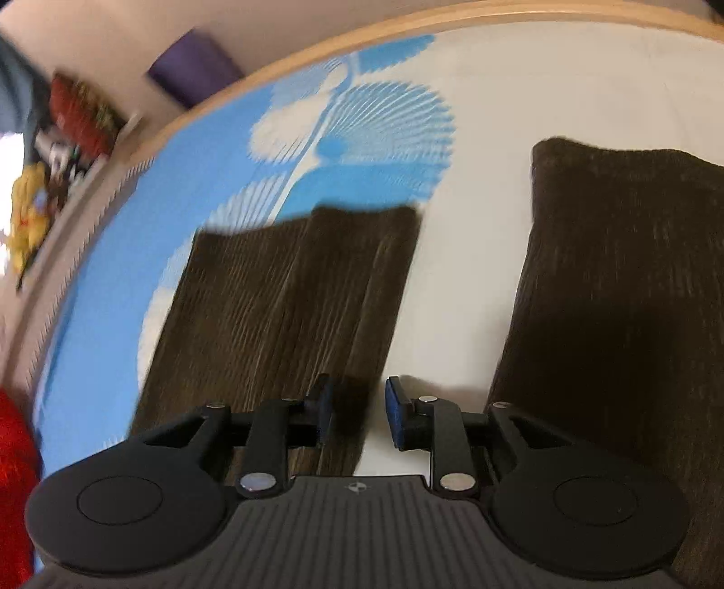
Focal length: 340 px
<question>Range to the surface at (x=178, y=251)? A rough figure will do.</question>
<answer>38 centimeters</answer>
<question>Estimate, in the real 3D scene, the distance from the surface at (x=382, y=208) to the surface at (x=214, y=36). A rough figure will do.</question>
<answer>102 centimeters</answer>
<question>does the surface at (x=120, y=290) exceed 100 centimeters in distance from the camera
Yes or no?</question>
<answer>No</answer>
<question>Which of these two is further from the camera: the surface at (x=214, y=36), the surface at (x=540, y=98)?</question>
<answer>The surface at (x=214, y=36)</answer>
<question>I need to know which of the surface at (x=443, y=58) and the surface at (x=382, y=208) is farther from the camera.</question>
<answer>The surface at (x=443, y=58)</answer>
<question>Roughly how far is the surface at (x=540, y=98) from the surface at (x=131, y=378) in the actual scene? A rough figure will do.</question>
<answer>50 centimeters</answer>
